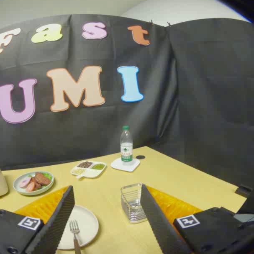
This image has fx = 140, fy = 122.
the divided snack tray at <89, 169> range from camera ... 67.8 centimetres
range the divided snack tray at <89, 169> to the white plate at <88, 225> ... 41.7 centimetres
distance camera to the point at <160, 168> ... 66.9 centimetres
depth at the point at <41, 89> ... 73.5 centimetres
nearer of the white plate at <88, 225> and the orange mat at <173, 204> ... the orange mat
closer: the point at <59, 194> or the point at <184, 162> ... the point at <59, 194>
